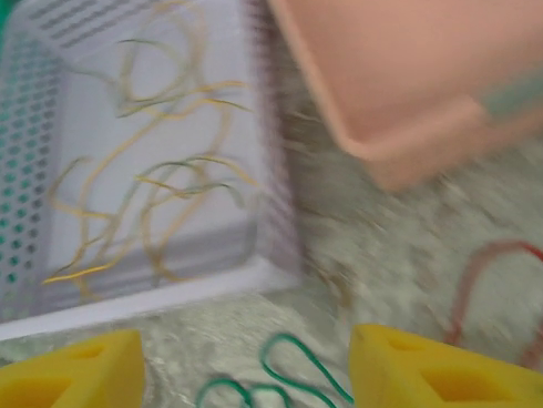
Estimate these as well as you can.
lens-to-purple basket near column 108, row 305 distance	24.3 centimeters
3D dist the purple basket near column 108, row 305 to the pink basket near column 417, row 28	28.8 centimeters
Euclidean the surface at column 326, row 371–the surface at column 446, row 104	19.0 centimeters
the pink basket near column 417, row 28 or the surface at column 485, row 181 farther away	The pink basket near column 417, row 28
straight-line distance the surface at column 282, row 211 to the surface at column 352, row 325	8.3 centimeters
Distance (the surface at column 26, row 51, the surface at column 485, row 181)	43.4 centimeters
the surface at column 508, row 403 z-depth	6.5 centimeters
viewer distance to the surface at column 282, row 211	26.4 centimeters
